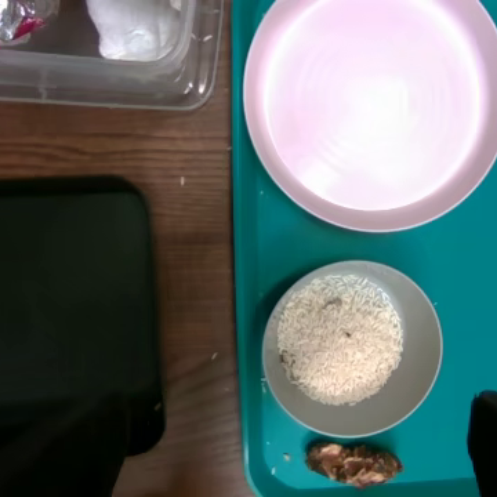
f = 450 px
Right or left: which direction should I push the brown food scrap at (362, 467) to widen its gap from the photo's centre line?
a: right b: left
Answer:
a
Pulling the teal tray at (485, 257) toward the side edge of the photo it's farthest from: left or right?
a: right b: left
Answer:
b
